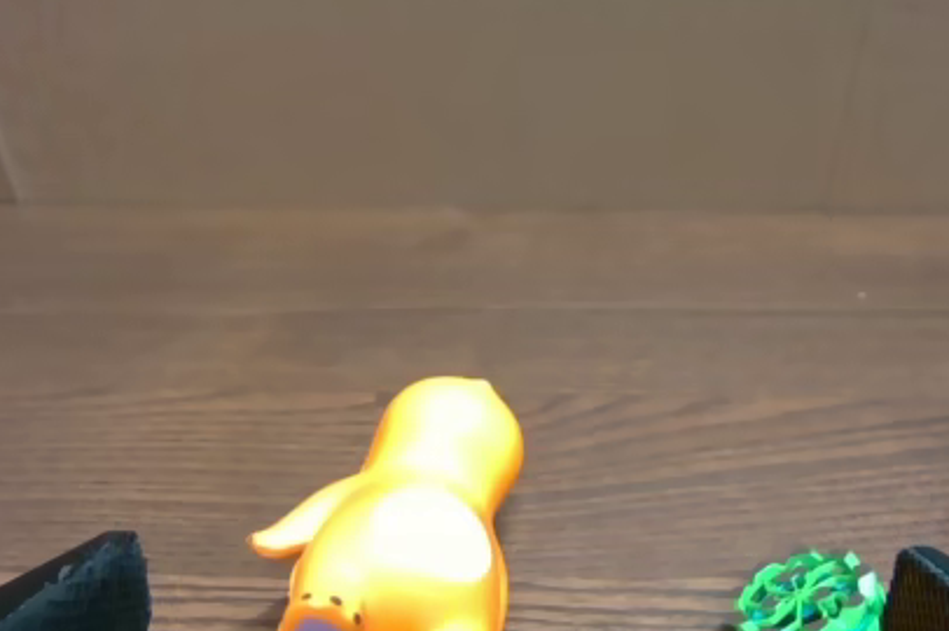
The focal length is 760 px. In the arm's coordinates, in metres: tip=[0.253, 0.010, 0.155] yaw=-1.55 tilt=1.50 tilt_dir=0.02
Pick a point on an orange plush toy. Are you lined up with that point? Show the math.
Orange plush toy: pixel (391, 627)
Going straight down, the gripper lands: below the image
Offset right in the image ≈ -0.035 m
Offset up in the image ≈ 0.071 m
Image right, in the arm's axes = (cos(yaw), sin(yaw)) = (cos(-1.55), sin(-1.55)) = (0.021, -1.000)
Image up, in the arm's axes = (-sin(yaw), cos(yaw)) = (1.000, 0.021)
Move = offset right * image right + offset up * image up = -0.035 * (0.021, -1.000) + 0.071 * (1.000, 0.021) = (0.070, 0.036) m
New position = tip + move = (0.253, 0.010) + (0.070, 0.036) = (0.323, 0.046) m
Length of the move = sqrt(0.070^2 + 0.036^2) = 0.079 m
Lined up (within 0.02 m)? 0.079 >= 0.02, so no
